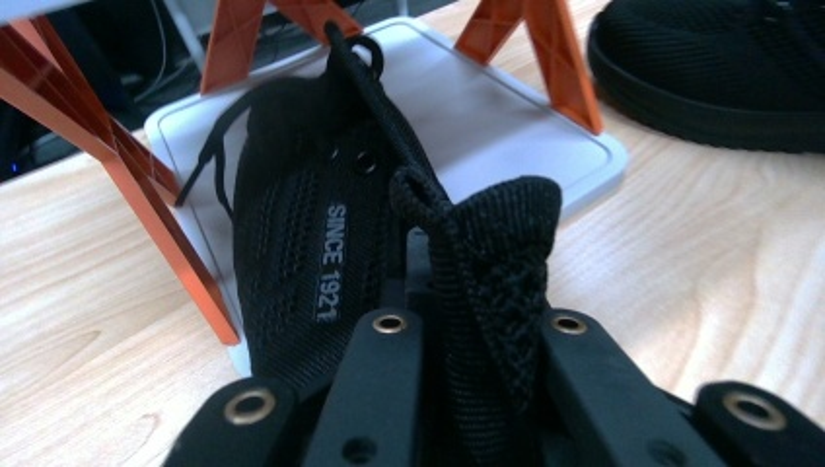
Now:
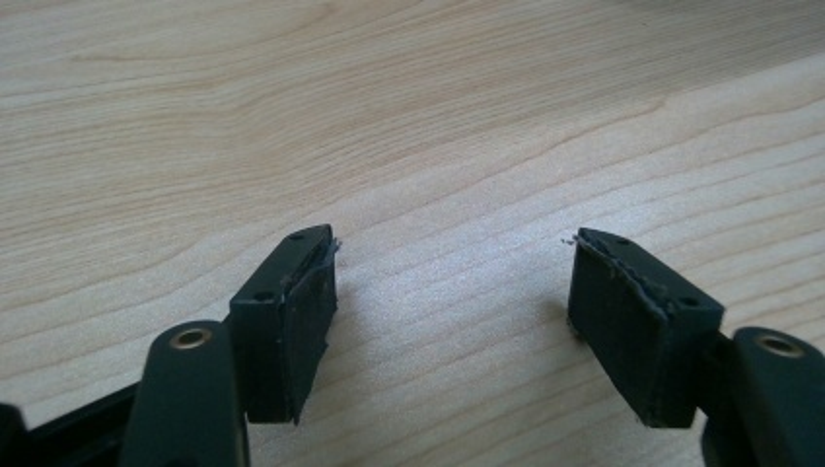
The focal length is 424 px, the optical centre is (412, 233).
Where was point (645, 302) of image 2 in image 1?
on the gripper
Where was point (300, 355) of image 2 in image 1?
on the gripper
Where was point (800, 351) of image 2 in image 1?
on the gripper
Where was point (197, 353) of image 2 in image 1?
on the gripper
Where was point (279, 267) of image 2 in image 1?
on the gripper
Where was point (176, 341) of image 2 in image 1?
on the gripper
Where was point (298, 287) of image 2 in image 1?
on the gripper
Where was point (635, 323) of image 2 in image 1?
on the gripper
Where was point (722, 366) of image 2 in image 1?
on the gripper
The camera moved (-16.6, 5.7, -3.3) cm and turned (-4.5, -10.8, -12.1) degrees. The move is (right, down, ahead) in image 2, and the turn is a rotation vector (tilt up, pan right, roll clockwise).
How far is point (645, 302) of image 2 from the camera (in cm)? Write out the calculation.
In image 1: it moves with the camera, so can't triangulate
Depth ≈ 7.7 cm
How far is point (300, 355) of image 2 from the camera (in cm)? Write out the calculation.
In image 1: it moves with the camera, so can't triangulate
Depth ≈ 7.8 cm
